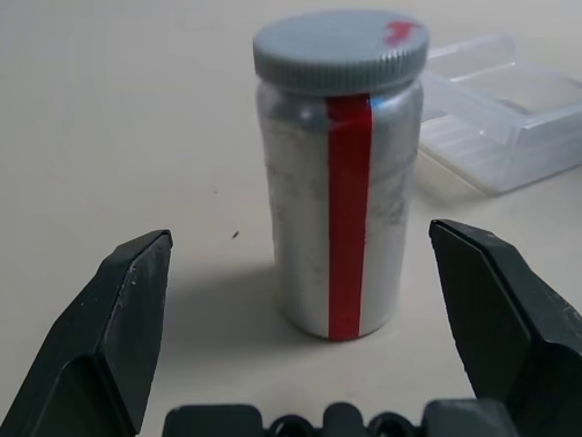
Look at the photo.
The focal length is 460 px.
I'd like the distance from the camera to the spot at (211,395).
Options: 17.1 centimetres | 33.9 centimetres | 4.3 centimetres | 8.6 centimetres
17.1 centimetres

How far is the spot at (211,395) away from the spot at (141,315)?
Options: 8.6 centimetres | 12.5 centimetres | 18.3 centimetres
8.6 centimetres

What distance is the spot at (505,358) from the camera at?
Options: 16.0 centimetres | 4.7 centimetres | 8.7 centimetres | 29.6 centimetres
8.7 centimetres

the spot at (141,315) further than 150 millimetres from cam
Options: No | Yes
No

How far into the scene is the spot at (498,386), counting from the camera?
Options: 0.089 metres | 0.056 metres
0.089 metres

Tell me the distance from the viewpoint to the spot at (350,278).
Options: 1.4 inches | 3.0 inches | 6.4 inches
6.4 inches

